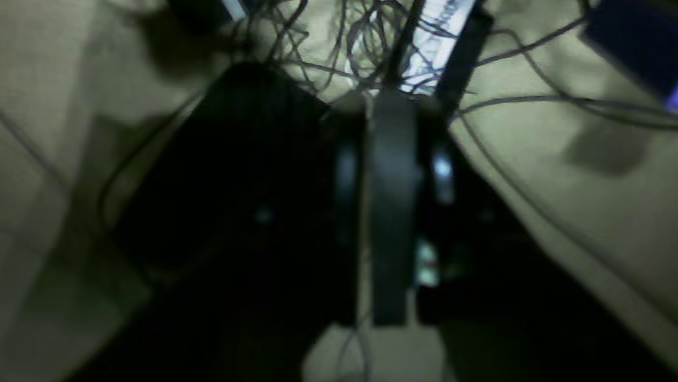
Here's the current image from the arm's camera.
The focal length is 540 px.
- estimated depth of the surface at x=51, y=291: 0.98 metres
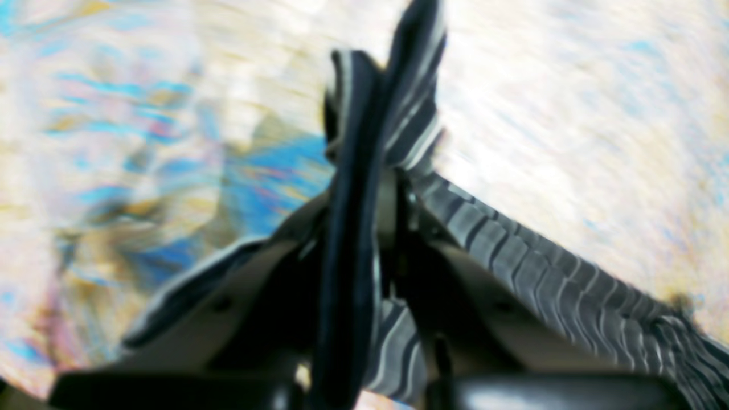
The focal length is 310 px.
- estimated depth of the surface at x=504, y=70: 0.25 metres
